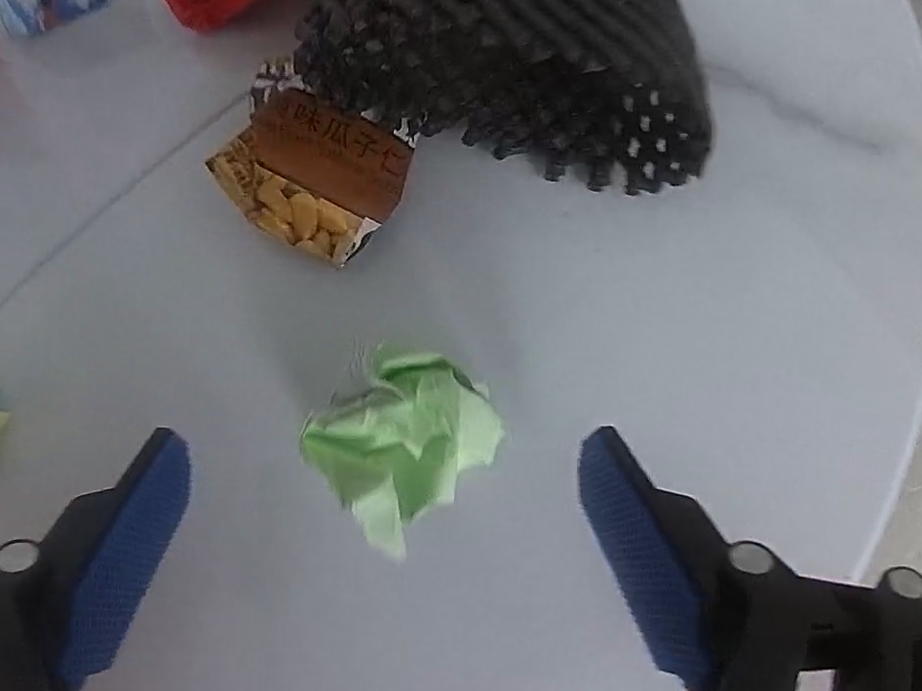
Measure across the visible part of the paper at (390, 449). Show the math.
True size ≈ 3.6 cm
Edges: (342, 503), (462, 372)
Size in the image = √((462 - 342)² + (503 - 372)²) = 178 px
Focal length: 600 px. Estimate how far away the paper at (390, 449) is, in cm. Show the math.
Distance from the camera = focal length × true size / size in the image = 600 × 3.6 / 178 = 12.1 cm
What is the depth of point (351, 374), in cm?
14.9
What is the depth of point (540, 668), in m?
0.117
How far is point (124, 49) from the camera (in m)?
0.205
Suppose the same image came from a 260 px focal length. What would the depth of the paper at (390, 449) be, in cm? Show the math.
Distance from the camera = focal length × true size / size in the image = 260 × 3.6 / 178 = 5.3 cm
